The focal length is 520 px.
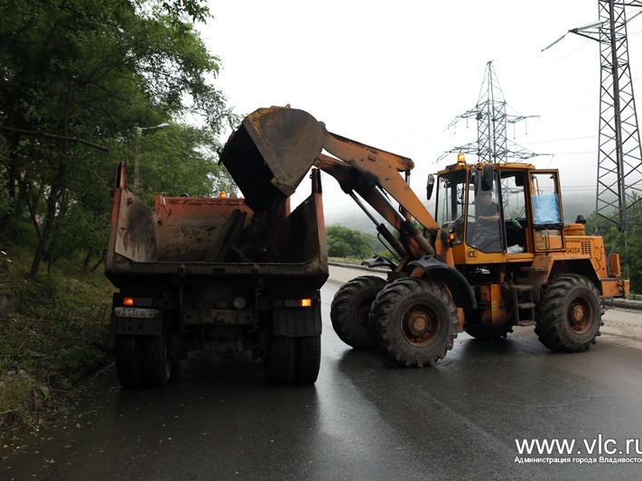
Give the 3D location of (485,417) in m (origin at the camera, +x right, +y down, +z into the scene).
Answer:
(1.60, 1.72, 5.11)

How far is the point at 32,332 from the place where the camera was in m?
7.28

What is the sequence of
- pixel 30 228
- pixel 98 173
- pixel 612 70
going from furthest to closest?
pixel 612 70 → pixel 30 228 → pixel 98 173

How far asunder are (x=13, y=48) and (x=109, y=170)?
2.92 m

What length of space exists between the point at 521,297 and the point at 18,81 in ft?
30.5

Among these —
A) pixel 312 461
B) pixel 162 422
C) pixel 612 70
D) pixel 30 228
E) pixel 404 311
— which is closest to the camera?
pixel 312 461

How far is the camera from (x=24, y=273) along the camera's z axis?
980 cm

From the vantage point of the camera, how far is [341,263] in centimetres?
4417

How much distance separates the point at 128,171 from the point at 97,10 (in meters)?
8.12

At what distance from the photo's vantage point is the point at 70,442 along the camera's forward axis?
436cm

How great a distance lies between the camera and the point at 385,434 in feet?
15.2

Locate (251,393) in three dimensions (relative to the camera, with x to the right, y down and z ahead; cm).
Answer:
(-80, 175, 595)

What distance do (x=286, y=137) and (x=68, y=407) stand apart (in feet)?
12.7

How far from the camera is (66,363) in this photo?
21.2 ft

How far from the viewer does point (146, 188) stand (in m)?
16.7

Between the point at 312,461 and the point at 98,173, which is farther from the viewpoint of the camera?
the point at 98,173

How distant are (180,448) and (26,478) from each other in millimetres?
1117

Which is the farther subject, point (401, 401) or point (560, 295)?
point (560, 295)

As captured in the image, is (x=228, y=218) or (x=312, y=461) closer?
(x=312, y=461)

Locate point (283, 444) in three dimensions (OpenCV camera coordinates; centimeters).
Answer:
(-31, 172, 437)

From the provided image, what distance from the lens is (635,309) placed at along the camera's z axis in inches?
585

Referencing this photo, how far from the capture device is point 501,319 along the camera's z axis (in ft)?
27.1

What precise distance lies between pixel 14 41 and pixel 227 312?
19.6 feet
